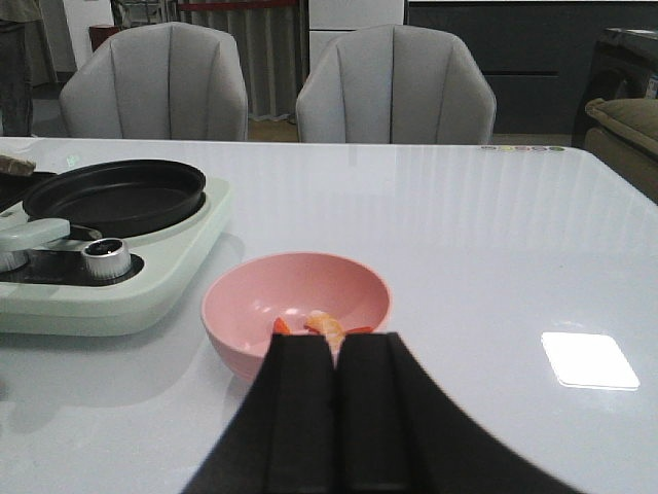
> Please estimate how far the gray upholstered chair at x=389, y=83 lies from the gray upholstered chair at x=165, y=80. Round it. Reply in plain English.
Straight-line distance, the gray upholstered chair at x=389, y=83 to the gray upholstered chair at x=165, y=80: 58 centimetres.
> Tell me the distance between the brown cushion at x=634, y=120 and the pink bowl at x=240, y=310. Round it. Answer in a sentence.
The Euclidean distance from the brown cushion at x=634, y=120 to the pink bowl at x=240, y=310 measures 133 centimetres.
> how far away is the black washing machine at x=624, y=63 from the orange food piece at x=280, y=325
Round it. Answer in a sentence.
Between the orange food piece at x=280, y=325 and the black washing machine at x=624, y=63, the distance is 181 centimetres.
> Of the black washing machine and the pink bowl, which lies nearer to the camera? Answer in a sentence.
Comparing the black washing machine with the pink bowl, the nearer to the camera is the pink bowl.
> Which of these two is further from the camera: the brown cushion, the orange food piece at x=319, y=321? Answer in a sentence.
Ranking the brown cushion and the orange food piece at x=319, y=321 by depth, the farther comes out as the brown cushion.
